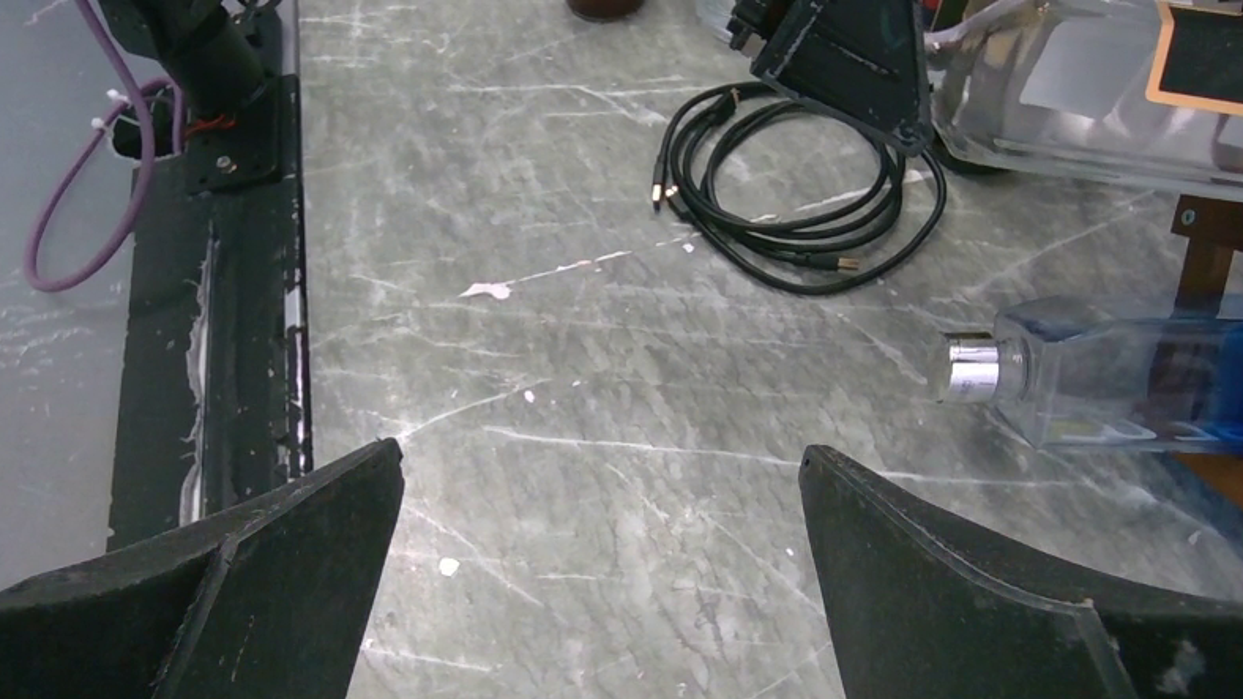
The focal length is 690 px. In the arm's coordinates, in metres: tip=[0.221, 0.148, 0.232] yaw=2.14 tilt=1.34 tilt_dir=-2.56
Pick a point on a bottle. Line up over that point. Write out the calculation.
Bottle: at (1138, 374)
Spot straight below the gripper: (649, 610)
Error right in the picture: about 0.213 m
Error up in the picture: about 0.079 m
Picture right, in the arm's axes = (cos(yaw), sin(yaw)) = (cos(2.14), sin(2.14)) = (-0.539, 0.842)
Picture up, in the arm's axes = (-sin(yaw), cos(yaw)) = (-0.842, -0.539)
Move = error right * picture right + error up * picture up = 0.213 * (-0.539, 0.842) + 0.079 * (-0.842, -0.539) = (-0.181, 0.137) m
New position = tip + move = (0.221, 0.148) + (-0.181, 0.137) = (0.040, 0.285) m
Distance to move = sqrt((-0.181)^2 + 0.137^2) = 0.227 m
Already lined up (within 0.02 m)? 0.227 >= 0.02, so no
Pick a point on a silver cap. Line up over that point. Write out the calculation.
Silver cap: at (966, 366)
Spot straight below the gripper: (649, 610)
Error right in the picture: about 0.148 m
Error up in the picture: about 0.090 m
Picture right, in the arm's axes = (cos(yaw), sin(yaw)) = (cos(2.14), sin(2.14)) = (-0.539, 0.842)
Picture up, in the arm's axes = (-sin(yaw), cos(yaw)) = (-0.842, -0.539)
Move = error right * picture right + error up * picture up = 0.148 * (-0.539, 0.842) + 0.090 * (-0.842, -0.539) = (-0.156, 0.076) m
New position = tip + move = (0.221, 0.148) + (-0.156, 0.076) = (0.065, 0.224) m
Distance to move = sqrt((-0.156)^2 + 0.076^2) = 0.174 m
Already lined up (within 0.02 m)? 0.174 >= 0.02, so no
